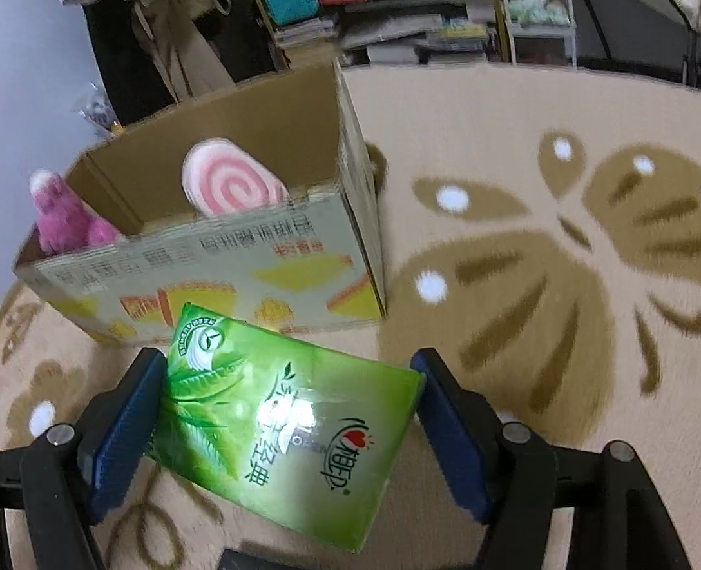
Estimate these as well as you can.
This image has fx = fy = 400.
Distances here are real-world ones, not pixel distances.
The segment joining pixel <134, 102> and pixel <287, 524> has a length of one hundred twenty-six centimetres.
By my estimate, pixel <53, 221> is twenty-one centimetres from the camera.
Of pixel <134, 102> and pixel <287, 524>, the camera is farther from pixel <134, 102>.
